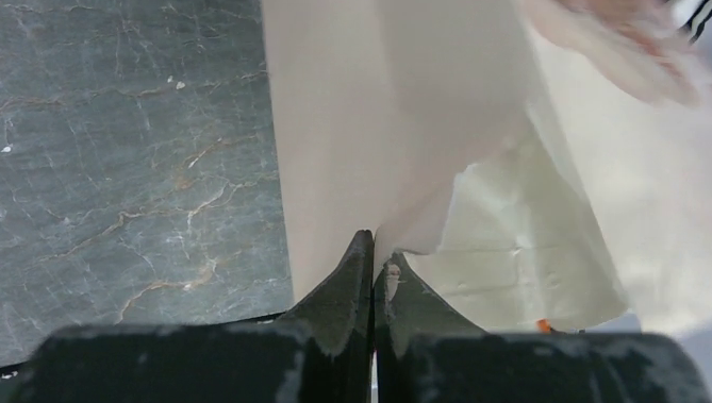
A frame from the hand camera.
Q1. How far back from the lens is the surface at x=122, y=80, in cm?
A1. Approximately 31.1 centimeters.

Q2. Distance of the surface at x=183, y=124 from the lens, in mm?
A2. Estimated at 341 millimeters.

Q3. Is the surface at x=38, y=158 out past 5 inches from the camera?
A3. Yes.

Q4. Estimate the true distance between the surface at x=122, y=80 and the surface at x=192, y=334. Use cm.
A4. It comes to 32.4 centimeters.

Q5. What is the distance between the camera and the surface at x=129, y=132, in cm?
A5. Maybe 32.5 centimeters.

